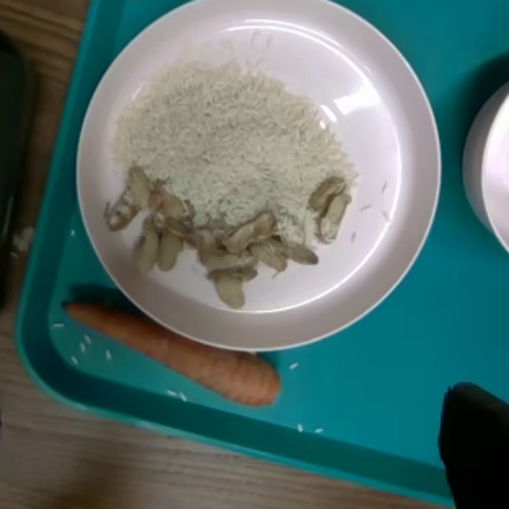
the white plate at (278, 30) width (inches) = 7.3
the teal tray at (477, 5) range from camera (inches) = 10.8
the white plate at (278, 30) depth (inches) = 10.6
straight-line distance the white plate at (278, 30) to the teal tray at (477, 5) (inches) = 4.2
